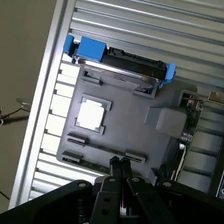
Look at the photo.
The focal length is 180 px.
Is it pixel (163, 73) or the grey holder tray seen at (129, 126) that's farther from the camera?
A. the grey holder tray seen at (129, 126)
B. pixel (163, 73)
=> A.
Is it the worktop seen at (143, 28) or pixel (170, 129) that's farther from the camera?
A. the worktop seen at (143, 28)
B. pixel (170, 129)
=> A.
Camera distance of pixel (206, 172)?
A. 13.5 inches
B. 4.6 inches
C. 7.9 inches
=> A.
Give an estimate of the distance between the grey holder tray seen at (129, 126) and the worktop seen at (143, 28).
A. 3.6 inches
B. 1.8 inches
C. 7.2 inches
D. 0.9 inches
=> C.
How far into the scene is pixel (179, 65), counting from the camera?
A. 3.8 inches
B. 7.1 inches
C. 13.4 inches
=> C.
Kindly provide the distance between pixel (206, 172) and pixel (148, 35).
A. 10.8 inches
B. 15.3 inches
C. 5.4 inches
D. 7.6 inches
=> A.
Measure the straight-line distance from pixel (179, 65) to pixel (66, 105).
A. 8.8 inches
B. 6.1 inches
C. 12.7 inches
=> A.
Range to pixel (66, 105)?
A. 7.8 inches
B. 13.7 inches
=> B.
